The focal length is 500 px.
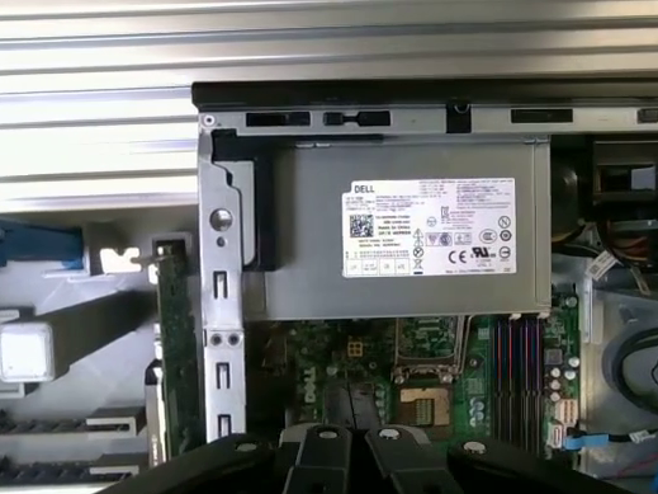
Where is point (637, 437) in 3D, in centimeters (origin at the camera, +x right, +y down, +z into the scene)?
(23.6, 14.6, 38.3)

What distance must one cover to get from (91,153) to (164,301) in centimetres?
14.9

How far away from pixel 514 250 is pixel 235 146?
131mm

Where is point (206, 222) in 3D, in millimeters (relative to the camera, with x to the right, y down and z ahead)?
(-51, -10, 206)

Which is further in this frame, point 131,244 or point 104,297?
point 131,244

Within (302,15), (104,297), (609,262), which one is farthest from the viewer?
(302,15)

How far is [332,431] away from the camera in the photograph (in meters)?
0.12

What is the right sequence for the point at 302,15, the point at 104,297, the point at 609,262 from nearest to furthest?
the point at 104,297, the point at 609,262, the point at 302,15

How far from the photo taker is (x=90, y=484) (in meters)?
0.35

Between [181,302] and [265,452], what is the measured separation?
23.5cm

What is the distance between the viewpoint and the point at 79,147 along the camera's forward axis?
0.37 meters

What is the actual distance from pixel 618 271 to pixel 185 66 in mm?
346

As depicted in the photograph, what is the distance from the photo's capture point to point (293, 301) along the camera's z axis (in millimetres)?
223

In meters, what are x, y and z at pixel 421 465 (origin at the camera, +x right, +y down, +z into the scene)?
(0.019, 0.044, 0.100)

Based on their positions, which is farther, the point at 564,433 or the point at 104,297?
the point at 564,433

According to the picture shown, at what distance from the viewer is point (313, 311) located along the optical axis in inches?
8.79

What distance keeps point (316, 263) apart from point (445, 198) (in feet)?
0.21

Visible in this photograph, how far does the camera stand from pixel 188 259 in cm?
33.8

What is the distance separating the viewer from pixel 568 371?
0.37 metres

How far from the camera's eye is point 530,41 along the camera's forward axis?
1.248 ft

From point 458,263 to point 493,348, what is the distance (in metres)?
0.17

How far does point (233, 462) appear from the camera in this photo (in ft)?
0.33

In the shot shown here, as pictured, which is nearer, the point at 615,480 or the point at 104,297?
the point at 104,297
